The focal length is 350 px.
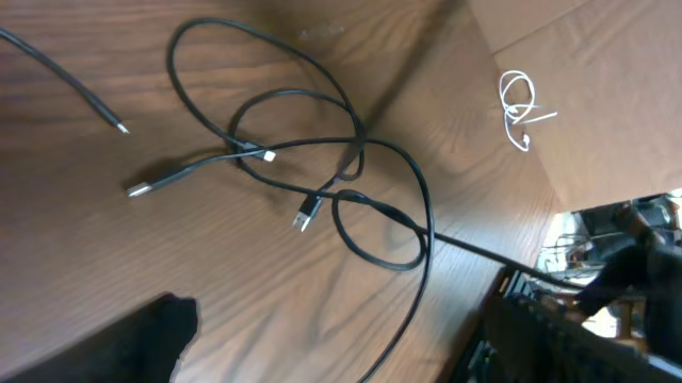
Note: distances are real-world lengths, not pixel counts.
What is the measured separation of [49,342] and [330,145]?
0.905 feet

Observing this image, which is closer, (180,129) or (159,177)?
(159,177)

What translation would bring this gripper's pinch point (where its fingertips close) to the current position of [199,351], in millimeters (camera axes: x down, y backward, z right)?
(81, -152, -103)

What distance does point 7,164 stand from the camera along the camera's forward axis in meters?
0.20

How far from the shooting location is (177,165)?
0.27m

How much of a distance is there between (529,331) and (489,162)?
0.59m

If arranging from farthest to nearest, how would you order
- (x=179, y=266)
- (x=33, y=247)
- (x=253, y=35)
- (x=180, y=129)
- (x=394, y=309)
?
1. (x=394, y=309)
2. (x=253, y=35)
3. (x=180, y=129)
4. (x=179, y=266)
5. (x=33, y=247)

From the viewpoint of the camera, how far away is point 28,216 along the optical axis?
0.20 meters

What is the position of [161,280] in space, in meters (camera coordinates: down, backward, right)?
(0.062, -0.242, -0.129)

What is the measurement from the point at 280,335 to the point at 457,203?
1.090ft

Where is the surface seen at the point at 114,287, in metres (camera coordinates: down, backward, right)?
(0.063, -0.224, -0.150)

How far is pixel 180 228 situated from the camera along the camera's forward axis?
0.26 metres

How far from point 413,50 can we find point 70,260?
50.7 centimetres

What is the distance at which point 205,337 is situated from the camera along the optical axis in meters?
0.25

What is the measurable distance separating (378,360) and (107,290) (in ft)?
0.81

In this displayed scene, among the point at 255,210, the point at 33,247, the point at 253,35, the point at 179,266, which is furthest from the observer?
the point at 253,35

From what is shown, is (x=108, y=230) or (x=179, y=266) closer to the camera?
(x=108, y=230)

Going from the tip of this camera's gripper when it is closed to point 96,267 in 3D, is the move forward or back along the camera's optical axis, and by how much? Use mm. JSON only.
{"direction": "forward", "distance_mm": 125}

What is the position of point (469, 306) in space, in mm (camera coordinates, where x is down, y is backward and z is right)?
(157, -468, 170)

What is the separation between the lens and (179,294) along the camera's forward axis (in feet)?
0.81

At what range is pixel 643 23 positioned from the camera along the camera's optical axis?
0.60 meters

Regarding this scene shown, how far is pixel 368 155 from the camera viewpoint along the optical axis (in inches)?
16.29

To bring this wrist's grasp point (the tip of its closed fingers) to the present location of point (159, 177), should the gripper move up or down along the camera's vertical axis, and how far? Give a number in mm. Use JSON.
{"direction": "up", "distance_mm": 45}

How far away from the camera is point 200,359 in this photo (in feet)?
0.81

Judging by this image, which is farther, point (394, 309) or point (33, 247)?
point (394, 309)

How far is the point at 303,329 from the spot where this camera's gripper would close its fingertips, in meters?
0.23

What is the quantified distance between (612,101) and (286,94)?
2.196ft
